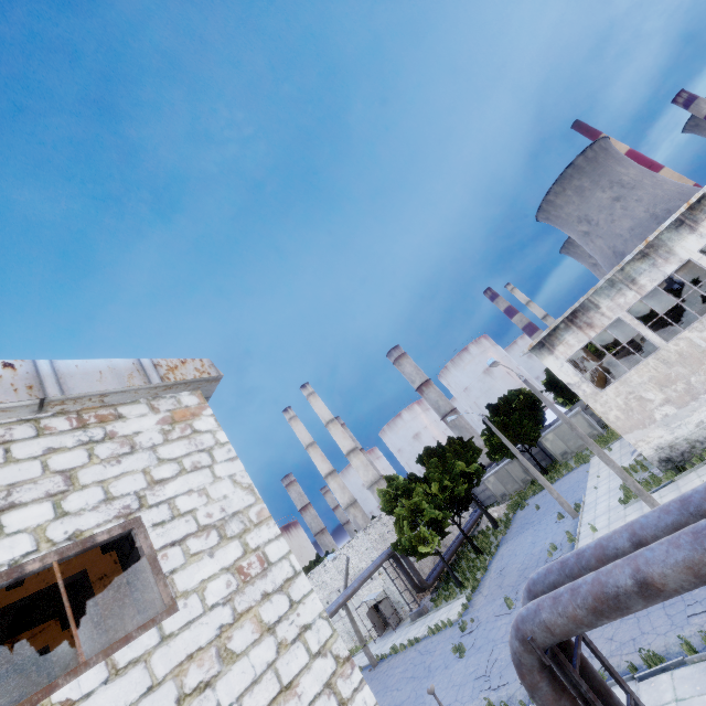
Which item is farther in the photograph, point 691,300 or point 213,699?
point 691,300

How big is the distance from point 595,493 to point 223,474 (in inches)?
1145

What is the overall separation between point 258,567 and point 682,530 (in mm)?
5549

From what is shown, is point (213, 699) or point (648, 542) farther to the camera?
point (648, 542)

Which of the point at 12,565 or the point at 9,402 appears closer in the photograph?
the point at 12,565

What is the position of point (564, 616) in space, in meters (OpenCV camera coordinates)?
(3.18, 3.96, 5.32)

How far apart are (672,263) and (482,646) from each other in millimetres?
22347

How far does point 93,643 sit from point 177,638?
8.14 metres

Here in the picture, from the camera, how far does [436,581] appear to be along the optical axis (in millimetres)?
34188

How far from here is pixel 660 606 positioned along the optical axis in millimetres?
12141

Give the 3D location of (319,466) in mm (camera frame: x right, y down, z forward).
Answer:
(-5933, 19939, 62250)

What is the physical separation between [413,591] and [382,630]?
4.63m

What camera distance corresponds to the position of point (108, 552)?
7180mm

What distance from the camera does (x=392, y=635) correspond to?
2998cm

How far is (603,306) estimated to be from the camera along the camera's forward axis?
20.6m

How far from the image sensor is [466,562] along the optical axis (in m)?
33.0

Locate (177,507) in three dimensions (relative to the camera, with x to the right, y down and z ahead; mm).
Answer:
(-2056, 1811, 4125)

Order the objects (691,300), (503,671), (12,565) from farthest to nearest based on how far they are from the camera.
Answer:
(691,300) > (503,671) > (12,565)

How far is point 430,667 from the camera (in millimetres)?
20125

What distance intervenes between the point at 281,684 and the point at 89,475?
9.63 feet

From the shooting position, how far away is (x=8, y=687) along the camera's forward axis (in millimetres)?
10797

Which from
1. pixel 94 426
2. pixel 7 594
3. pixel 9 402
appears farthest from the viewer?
pixel 7 594

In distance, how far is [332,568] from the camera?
3600 centimetres
